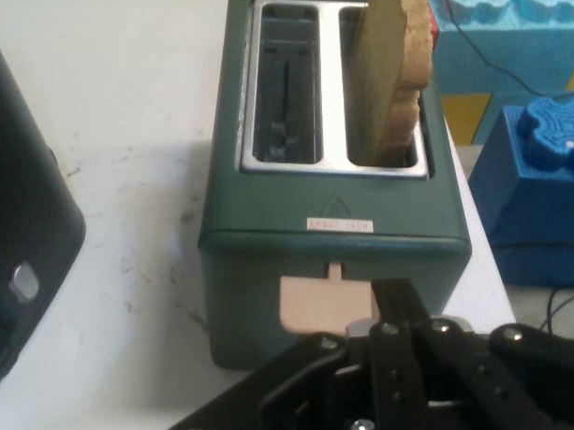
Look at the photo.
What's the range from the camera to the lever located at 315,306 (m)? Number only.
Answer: 0.251
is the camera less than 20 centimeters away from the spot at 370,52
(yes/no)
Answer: no
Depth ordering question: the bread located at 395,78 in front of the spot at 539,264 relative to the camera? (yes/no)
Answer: yes
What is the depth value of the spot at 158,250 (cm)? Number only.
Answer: 42.8
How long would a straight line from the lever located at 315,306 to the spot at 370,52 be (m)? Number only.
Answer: 0.160
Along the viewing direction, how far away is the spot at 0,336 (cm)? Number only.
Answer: 35.8
